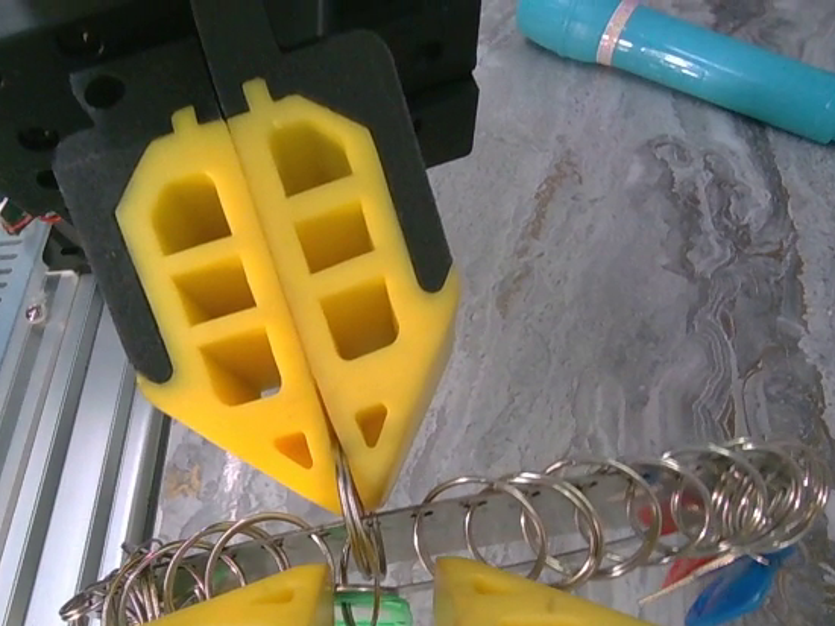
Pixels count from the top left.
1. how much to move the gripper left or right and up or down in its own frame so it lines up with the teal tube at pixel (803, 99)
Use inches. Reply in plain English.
Aligning the claw with the teal tube at pixel (803, 99) in the tool frame takes 9.1 inches to the right and 2.6 inches up.
